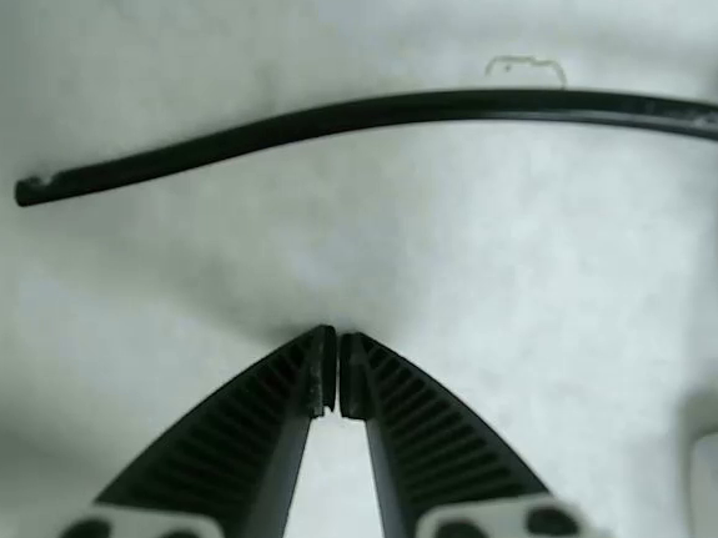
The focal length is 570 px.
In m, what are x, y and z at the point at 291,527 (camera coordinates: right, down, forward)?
(-0.018, 0.068, 0.148)

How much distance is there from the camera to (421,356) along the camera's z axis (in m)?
0.123

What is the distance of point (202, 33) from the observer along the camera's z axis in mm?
94

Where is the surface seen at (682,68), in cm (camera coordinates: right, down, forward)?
(5.3, -3.3, 9.4)

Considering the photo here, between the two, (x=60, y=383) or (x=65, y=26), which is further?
(x=60, y=383)

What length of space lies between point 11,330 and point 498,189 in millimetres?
107

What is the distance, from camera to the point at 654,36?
9.2 cm

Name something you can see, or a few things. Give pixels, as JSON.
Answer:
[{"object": "black cable", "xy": [371, 109]}]

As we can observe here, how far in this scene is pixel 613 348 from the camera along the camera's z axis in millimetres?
120

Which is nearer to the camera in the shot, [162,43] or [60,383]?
[162,43]

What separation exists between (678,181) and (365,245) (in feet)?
0.189

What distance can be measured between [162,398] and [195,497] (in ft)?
0.179

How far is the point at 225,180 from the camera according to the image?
0.347ft

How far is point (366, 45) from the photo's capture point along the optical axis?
0.308 ft

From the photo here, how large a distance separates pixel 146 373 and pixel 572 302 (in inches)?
3.67

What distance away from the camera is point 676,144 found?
0.100 metres

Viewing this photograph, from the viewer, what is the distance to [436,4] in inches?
3.57
